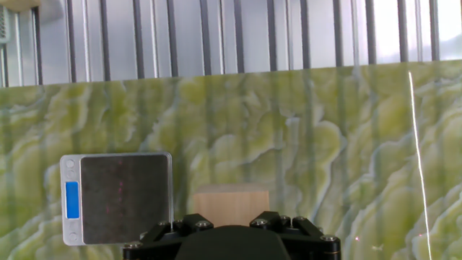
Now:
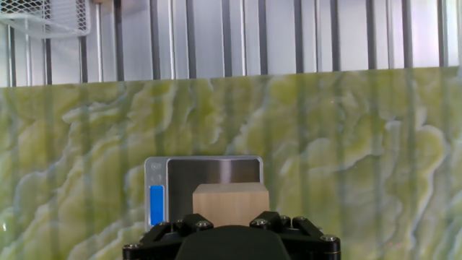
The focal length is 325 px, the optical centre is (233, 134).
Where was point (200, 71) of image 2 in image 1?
[114, 74]
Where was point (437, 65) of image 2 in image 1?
[333, 65]
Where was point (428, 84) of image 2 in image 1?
[325, 83]
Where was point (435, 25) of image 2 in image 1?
[331, 29]
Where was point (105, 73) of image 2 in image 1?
[25, 77]
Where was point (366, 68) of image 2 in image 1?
[268, 69]
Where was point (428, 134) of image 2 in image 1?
[325, 129]
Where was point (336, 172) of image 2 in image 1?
[242, 166]
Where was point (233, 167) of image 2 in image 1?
[143, 162]
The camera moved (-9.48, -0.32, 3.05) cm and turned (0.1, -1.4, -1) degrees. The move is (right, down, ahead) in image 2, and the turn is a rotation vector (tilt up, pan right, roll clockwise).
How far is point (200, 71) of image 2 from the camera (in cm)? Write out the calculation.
Same point in image 1: (114, 74)
Lens distortion: small
Without the rotation = (114, 74) rotated by (-0.1, 1.4, 1) degrees = (124, 73)
Disparity in x = 124 - 200 = -76 px
Pixels from centre = 124 - 233 = -109 px
Depth = (focal length · move right - pixels from centre · move ahead) / disparity = (325 · (-9.48) - (-109) · 3.05) / (-76) = (-3081 - (-332.45)) / (-76) = -2748.55 / (-76) = 36.2 cm
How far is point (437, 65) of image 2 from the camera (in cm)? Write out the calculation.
Same point in image 1: (333, 65)
Lens distortion: small
Without the rotation = (333, 65) rotated by (-0.1, 1.4, 1) degrees = (343, 67)
Disparity in x = 343 - 437 = -94 px
Pixels from centre = 343 - 233 = 110 px
Depth = (focal length · move right - pixels from centre · move ahead) / disparity = (325 · (-9.48) - 110 · 3.05) / (-94) = (-3081 - 335.5) / (-94) = -3416.5 / (-94) = 36.3 cm
